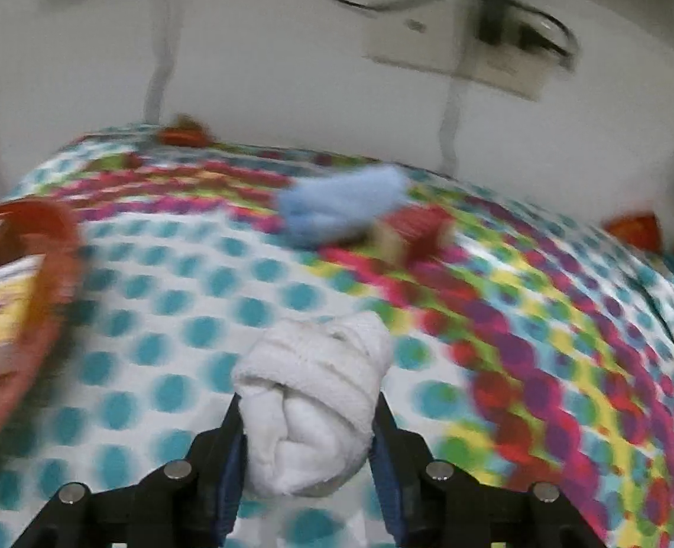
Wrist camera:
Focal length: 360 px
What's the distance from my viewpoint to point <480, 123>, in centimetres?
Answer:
33.5
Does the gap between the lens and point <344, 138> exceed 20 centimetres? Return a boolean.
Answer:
True
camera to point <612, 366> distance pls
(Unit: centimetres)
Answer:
20.3
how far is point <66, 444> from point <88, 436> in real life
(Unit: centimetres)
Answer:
1.5
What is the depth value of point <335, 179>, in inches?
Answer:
10.7
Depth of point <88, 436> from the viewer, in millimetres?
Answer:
144
